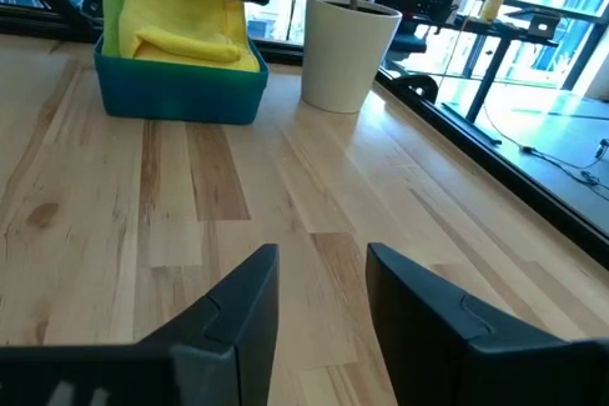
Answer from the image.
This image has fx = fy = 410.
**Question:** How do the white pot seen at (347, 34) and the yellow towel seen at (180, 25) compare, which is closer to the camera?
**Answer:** That's the yellow towel.

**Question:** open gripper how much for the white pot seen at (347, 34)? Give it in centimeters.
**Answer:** I'd say 10.2 centimeters.

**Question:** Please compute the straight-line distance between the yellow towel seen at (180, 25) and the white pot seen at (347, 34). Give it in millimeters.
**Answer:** Estimated: 205 millimeters.

